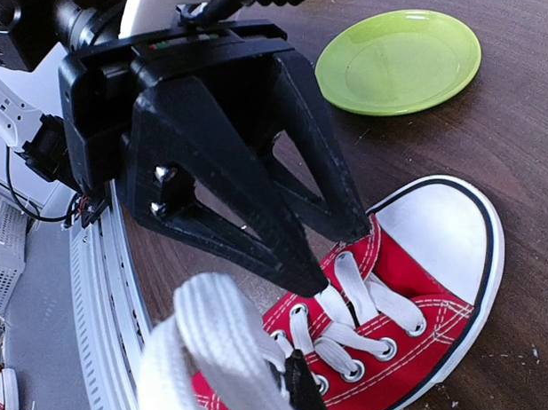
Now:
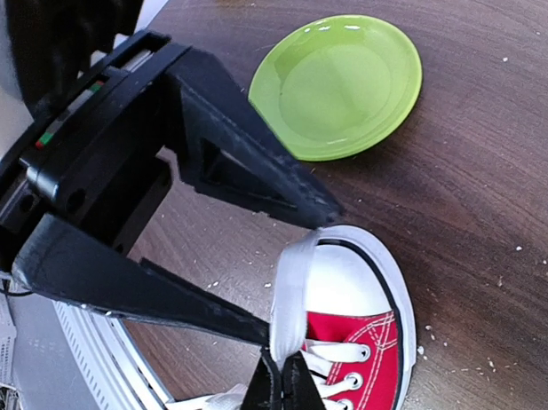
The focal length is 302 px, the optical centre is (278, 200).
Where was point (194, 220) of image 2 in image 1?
hidden
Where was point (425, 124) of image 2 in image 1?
[481, 102]
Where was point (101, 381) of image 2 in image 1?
[91, 320]
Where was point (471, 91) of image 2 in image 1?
[526, 81]
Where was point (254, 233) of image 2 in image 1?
hidden
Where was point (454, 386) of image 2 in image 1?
[489, 375]
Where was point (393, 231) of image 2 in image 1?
hidden
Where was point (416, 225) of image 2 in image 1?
hidden
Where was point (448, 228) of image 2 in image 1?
[498, 194]
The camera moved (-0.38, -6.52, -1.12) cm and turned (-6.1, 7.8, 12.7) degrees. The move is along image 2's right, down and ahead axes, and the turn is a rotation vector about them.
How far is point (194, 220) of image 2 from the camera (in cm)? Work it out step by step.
In image 1: hidden, so can't triangulate
Depth ≈ 27.7 cm
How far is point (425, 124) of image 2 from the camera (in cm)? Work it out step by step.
In image 1: (481, 102)
Lens distortion: too large to triangulate
Depth ≈ 20.0 cm
